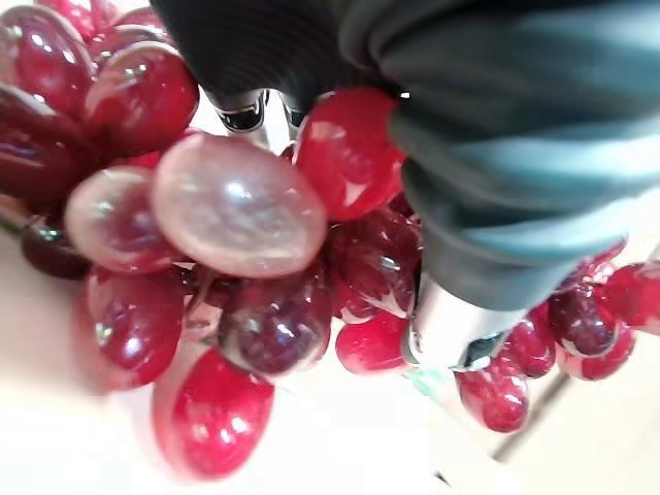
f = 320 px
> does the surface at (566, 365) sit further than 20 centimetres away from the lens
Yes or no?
no
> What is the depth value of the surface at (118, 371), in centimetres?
It's 7.2 centimetres away.
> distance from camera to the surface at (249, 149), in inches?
That's 2.8 inches.
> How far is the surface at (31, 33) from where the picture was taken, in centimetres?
That's 7.3 centimetres.
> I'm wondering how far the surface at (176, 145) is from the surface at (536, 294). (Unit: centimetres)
7.9 centimetres or so.
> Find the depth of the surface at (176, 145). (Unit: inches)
The camera is 2.7 inches from the surface at (176, 145).
